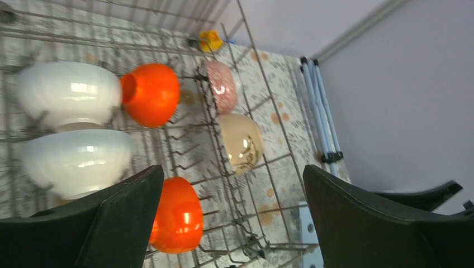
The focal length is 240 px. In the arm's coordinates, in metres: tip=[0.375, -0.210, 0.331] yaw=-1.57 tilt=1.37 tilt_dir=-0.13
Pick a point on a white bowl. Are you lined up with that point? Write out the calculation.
White bowl: pixel (76, 161)
Going straight down, the gripper lands at: (129, 220)
Gap right in the image ≈ -0.089 m
Gap up in the image ≈ 0.040 m
Image right, in the arm's axes = (cos(yaw), sin(yaw)) = (cos(-1.57), sin(-1.57)) = (0.001, -1.000)
Image up, in the arm's axes = (-sin(yaw), cos(yaw)) = (1.000, 0.001)
Move = gap right * image right + gap up * image up = -0.089 * (0.001, -1.000) + 0.040 * (1.000, 0.001) = (0.040, 0.089) m
Target = tip + move = (0.375, -0.210) + (0.040, 0.089) = (0.415, -0.121) m
Distance to move = sqrt(0.040^2 + 0.089^2) = 0.098 m
Lined up (within 0.02 m)? 0.098 >= 0.02, so no
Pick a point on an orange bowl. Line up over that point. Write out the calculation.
Orange bowl: pixel (150, 84)
Going straight down, the gripper lands at: (129, 220)
Gap right in the image ≈ -0.027 m (measured parallel to the ground, though from here the point appears right of the landing spot)
Gap up in the image ≈ 0.187 m
Image right, in the arm's axes = (cos(yaw), sin(yaw)) = (cos(-1.57), sin(-1.57)) = (0.001, -1.000)
Image up, in the arm's axes = (-sin(yaw), cos(yaw)) = (1.000, 0.001)
Move = gap right * image right + gap up * image up = -0.027 * (0.001, -1.000) + 0.187 * (1.000, 0.001) = (0.187, 0.027) m
Target = tip + move = (0.375, -0.210) + (0.187, 0.027) = (0.562, -0.183) m
Distance to move = sqrt(0.187^2 + 0.027^2) = 0.189 m
Lined up to begin with (within 0.02 m)? 0.189 >= 0.02, so no
